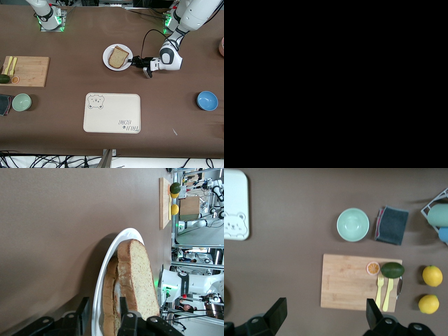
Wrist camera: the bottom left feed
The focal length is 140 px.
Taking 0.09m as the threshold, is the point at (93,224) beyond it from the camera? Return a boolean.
True
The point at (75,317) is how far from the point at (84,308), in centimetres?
2.1cm.
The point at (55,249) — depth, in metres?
0.135m.
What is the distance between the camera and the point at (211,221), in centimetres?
215.5cm.
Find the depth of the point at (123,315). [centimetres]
11.7cm.
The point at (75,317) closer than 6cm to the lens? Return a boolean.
False
